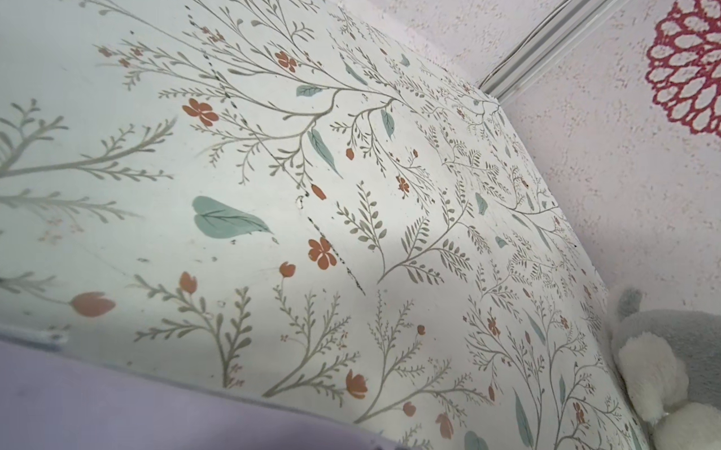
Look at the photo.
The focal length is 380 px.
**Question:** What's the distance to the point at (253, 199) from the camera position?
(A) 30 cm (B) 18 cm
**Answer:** (B) 18 cm

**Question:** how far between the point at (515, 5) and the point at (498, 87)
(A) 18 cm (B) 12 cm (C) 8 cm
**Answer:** (B) 12 cm

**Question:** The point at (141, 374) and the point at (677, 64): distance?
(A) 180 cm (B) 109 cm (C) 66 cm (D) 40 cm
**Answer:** (C) 66 cm

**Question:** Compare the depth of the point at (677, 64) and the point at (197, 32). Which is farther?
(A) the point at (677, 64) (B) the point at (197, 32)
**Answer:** (A) the point at (677, 64)

